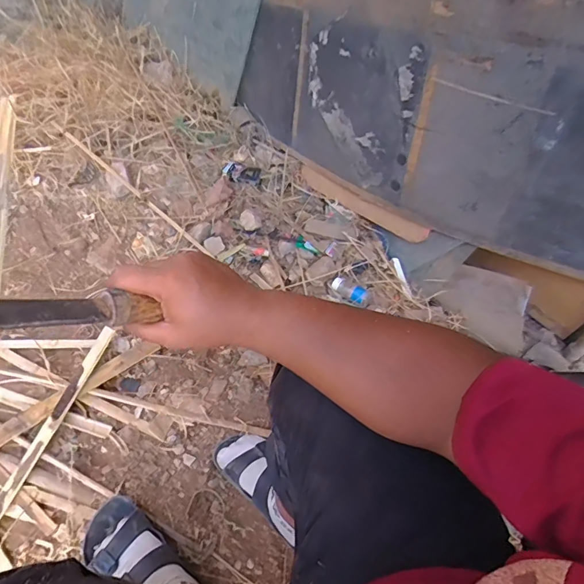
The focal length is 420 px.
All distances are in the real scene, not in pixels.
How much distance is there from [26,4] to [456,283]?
1847 millimetres

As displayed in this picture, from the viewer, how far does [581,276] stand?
33.58 inches

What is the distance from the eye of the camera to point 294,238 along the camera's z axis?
1119mm

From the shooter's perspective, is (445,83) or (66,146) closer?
(445,83)

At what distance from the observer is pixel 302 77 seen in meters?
1.115

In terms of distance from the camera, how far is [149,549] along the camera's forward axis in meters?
0.658

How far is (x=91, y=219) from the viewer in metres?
1.176

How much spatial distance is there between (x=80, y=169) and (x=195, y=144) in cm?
35.5

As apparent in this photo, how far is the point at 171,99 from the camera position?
1.378m

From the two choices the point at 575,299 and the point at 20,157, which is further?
the point at 20,157

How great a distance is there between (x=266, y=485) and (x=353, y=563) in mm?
330

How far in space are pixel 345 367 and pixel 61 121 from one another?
1.340m

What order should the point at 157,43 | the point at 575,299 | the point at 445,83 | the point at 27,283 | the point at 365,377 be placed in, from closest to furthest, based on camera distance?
1. the point at 365,377
2. the point at 445,83
3. the point at 575,299
4. the point at 27,283
5. the point at 157,43

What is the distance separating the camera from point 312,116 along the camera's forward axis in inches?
44.21

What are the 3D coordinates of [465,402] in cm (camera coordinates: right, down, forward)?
(14.2, 9.0, 34.1)

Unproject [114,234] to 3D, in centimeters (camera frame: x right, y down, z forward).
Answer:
(-48.7, -15.6, 114.2)

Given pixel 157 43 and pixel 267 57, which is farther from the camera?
pixel 157 43

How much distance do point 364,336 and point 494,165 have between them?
63.3 centimetres

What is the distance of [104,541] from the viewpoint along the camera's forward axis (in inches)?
26.81

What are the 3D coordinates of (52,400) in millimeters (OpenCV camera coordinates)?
(-472, 213, 823)

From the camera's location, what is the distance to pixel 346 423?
425mm

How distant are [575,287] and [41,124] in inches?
59.93

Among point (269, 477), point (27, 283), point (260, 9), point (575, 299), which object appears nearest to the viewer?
point (269, 477)
